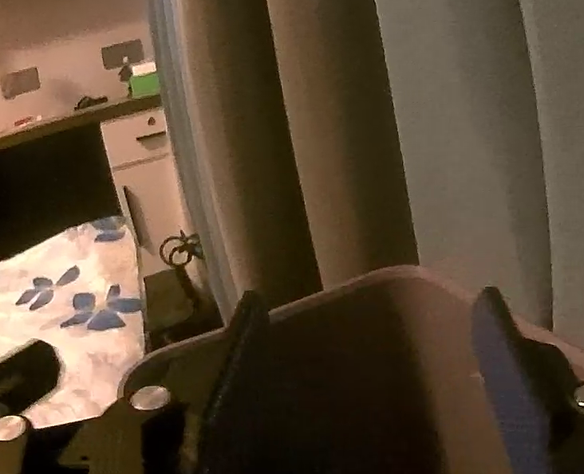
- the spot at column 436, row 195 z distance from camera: 31 cm.
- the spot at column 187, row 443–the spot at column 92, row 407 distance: 29 cm.
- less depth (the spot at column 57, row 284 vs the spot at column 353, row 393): The spot at column 353, row 393.
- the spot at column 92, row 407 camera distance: 33 cm.
